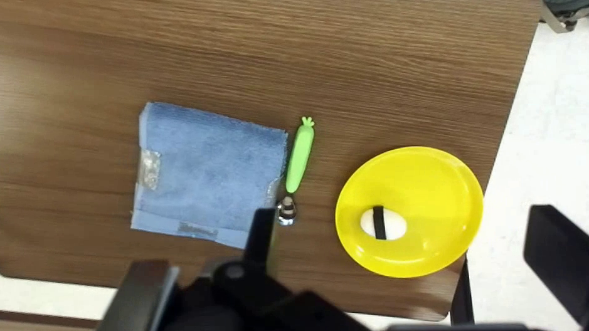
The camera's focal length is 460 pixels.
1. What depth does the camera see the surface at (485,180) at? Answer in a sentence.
The surface at (485,180) is at a depth of 57.3 centimetres.
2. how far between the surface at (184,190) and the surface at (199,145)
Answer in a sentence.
The surface at (184,190) and the surface at (199,145) are 6.5 centimetres apart.
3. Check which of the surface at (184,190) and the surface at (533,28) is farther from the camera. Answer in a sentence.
Depth comparison of the surface at (184,190) and the surface at (533,28): the farther is the surface at (184,190).
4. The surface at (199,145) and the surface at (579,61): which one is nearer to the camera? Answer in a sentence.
Weighing the surface at (199,145) against the surface at (579,61) for camera distance, the nearer is the surface at (199,145).
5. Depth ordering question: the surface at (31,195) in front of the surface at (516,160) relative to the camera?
yep
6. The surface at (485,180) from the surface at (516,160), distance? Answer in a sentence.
The surface at (485,180) and the surface at (516,160) sit about 83.3 centimetres from each other.
